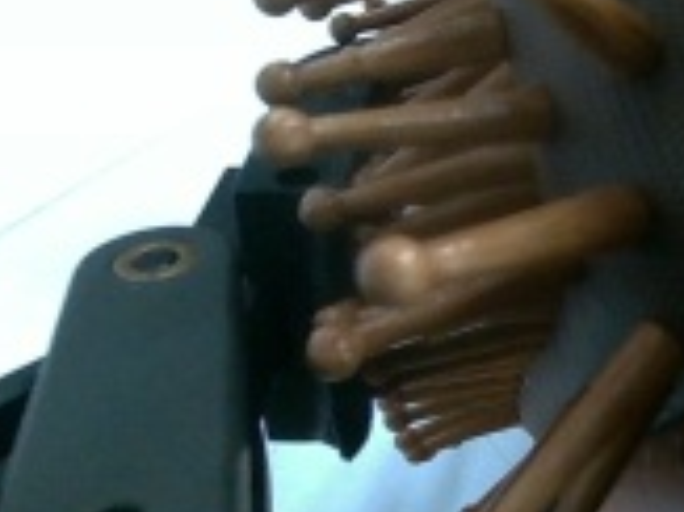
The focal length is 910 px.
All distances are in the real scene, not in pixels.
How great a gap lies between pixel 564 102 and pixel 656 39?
1.4 centimetres

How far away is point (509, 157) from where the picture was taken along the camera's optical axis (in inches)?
3.38

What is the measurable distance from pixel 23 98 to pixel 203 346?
0.22 m

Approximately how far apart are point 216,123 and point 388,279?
259mm

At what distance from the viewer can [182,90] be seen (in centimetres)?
31.7

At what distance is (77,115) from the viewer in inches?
11.10

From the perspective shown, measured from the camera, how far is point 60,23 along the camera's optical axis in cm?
29.4

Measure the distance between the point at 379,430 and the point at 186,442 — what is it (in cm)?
24.1

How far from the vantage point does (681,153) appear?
67mm

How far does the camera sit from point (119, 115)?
29.3cm

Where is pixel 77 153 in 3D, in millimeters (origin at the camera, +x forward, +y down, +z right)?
(275, -30, -74)

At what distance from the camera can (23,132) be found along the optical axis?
0.27 metres

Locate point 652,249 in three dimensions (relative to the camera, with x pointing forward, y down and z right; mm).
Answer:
(74, 0, 26)

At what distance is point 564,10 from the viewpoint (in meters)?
0.07

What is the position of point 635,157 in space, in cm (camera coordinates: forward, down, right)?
(7.3, -0.8, 2.4)

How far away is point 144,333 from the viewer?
7.7 cm
